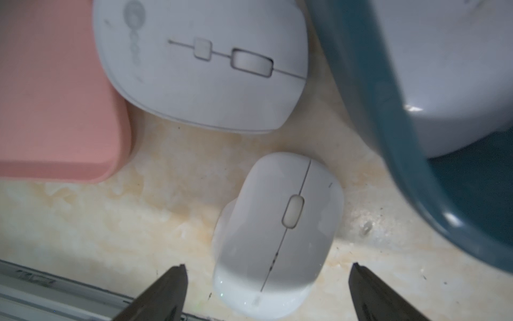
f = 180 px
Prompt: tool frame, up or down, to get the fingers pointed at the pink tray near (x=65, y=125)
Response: up

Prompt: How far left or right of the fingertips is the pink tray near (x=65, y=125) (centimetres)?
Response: left: 12.4

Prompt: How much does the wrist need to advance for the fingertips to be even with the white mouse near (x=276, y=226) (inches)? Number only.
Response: 0.2

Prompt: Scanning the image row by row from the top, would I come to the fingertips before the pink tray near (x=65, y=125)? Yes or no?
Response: no

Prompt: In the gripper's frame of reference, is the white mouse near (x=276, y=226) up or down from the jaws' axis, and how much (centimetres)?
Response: up: 2.3

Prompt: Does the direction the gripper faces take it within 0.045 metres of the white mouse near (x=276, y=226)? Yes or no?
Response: yes

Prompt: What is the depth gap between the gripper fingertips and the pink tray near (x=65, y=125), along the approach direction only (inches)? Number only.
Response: 2.0

